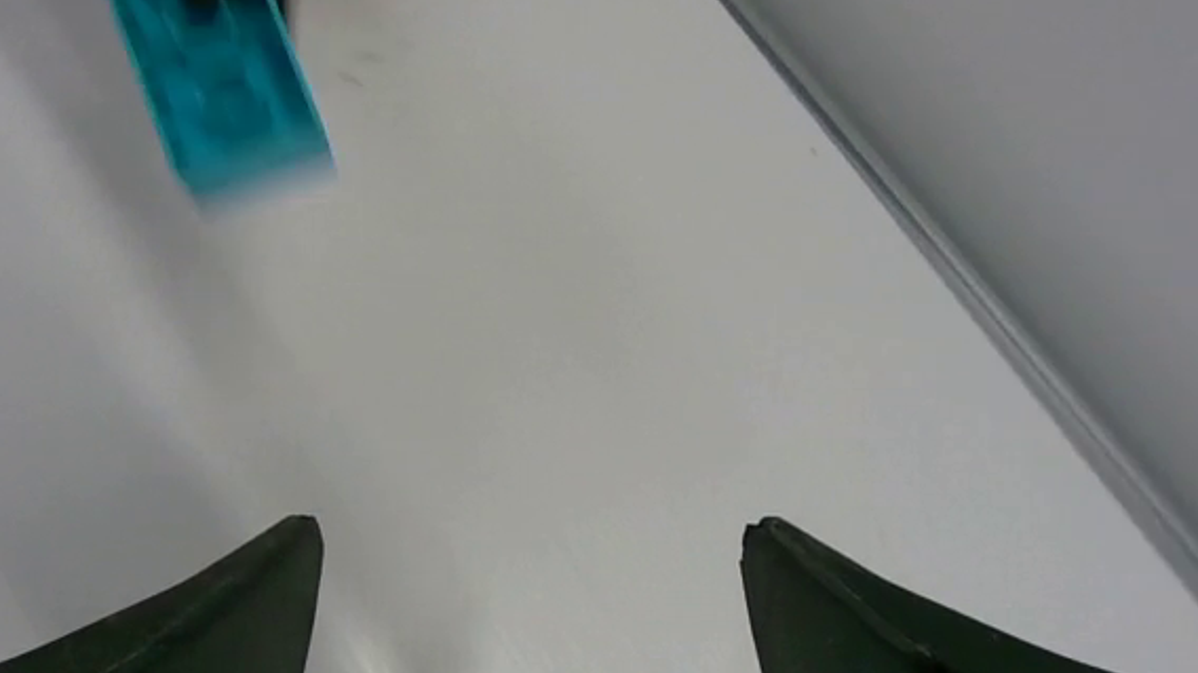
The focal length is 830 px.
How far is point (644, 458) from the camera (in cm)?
40.5
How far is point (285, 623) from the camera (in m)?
0.128
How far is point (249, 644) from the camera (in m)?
0.113
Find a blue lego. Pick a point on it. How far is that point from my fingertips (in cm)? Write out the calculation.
Where the fingertips would meet: pixel (531, 536), depth ≈ 14.9 cm
Blue lego: pixel (220, 72), depth ≈ 17.1 cm
Forward = object depth - fingertip depth = 17.1 - 14.9 = 2.2 cm
Right of the fingertips ≈ -6.5 cm
Down from the fingertips ≈ -9.3 cm
Straight-line distance = sqrt(forward^2 + right^2 + down^2) = sqrt(2.2^2 + (-6.5)^2 + (-9.3)^2) = 11.6 cm
